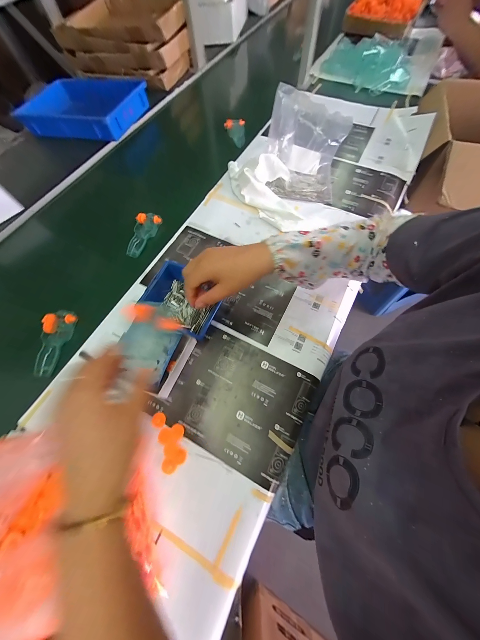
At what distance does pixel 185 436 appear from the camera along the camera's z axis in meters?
0.334

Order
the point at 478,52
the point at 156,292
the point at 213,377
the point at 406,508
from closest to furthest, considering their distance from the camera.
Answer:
the point at 406,508, the point at 213,377, the point at 156,292, the point at 478,52

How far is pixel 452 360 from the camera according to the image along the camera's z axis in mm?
166

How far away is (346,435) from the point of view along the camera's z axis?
211 millimetres

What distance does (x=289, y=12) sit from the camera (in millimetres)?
1273

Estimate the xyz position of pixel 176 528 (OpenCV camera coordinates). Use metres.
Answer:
(-0.087, 0.284, 0.292)

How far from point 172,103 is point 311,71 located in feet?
1.764

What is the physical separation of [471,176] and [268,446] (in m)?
0.798

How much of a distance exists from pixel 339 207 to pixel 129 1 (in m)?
1.183

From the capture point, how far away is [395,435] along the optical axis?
18.1 cm

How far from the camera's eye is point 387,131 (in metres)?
0.616

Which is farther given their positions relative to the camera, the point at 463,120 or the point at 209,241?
the point at 463,120

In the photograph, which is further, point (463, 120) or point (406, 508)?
point (463, 120)

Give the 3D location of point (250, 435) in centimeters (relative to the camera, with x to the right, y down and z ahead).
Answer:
(1.6, 17.9, 33.3)

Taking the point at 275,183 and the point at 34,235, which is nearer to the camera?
the point at 275,183

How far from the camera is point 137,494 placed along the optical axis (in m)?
0.291

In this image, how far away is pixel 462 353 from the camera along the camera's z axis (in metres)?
0.163

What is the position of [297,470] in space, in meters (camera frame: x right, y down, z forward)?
(0.119, 0.309, 0.441)

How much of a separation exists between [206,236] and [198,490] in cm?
47.5

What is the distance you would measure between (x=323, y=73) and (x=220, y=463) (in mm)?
1221

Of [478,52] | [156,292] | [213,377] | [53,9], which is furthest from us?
[53,9]

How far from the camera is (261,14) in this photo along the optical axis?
115.0cm

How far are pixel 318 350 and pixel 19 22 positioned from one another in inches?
100.30
